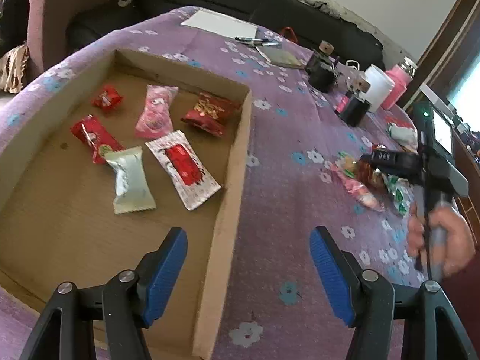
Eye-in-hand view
Can you tell me whether the red packet near (88, 130) or the shallow cardboard tray is closer to the camera?
=> shallow cardboard tray
I'm curious how wide the red-and-white packet near (194, 183) is. Report lengths in cm. Number only.
=> 3.0
I'd like the distance from the camera to the red-and-white packet near (194, 183). Report lengths in cm. Number only.
=> 19.6
I'd like the distance from the camera to the pink packet near (155, 123). Report lengths in cm. Number only.
=> 21.4
